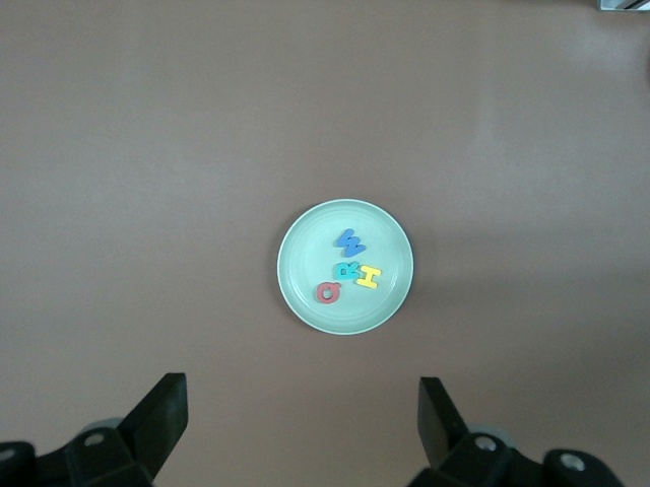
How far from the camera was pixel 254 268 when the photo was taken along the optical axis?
587mm

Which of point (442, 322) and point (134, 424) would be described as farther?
point (442, 322)

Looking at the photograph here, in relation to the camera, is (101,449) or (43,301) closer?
(101,449)

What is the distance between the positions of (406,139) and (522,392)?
45.3 centimetres

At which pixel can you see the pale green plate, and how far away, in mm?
(313, 258), 588 mm

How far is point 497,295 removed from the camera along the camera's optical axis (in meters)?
0.625

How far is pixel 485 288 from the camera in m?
0.622

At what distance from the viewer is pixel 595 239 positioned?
0.633 metres

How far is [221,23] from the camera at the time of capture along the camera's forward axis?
55.5cm

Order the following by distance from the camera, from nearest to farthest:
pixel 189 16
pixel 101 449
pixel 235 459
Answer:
pixel 101 449, pixel 189 16, pixel 235 459

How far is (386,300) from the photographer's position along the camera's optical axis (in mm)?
595

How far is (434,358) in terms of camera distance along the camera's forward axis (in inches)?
24.61

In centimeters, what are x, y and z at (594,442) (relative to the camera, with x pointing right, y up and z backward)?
(45.4, -33.3, -66.5)

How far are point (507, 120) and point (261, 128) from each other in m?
0.375

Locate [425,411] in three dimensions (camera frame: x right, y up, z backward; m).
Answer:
(0.035, -0.059, -0.140)

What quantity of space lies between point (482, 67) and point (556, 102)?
13.0cm

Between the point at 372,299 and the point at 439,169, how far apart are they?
0.223 meters

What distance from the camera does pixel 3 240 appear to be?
55.2 cm
